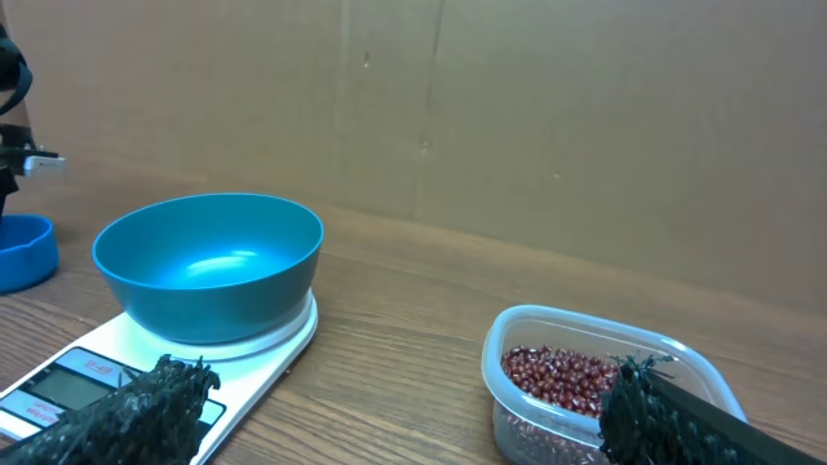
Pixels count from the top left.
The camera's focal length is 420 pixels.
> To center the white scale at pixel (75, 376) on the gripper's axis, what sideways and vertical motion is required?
Shift 0.237m to the left and 0.144m down.
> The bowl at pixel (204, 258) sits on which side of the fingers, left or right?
The answer is left.
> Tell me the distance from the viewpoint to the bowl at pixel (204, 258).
I'd say 0.394m.
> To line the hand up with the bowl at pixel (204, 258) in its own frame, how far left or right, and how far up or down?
The gripper should go 0.195m to the left and 0.117m down.
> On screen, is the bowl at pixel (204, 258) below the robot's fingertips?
No.
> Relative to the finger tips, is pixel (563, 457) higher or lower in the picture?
Pixel (563, 457) is lower in the picture.
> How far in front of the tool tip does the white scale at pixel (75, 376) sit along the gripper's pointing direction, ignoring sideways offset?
Roughly 0.150m.
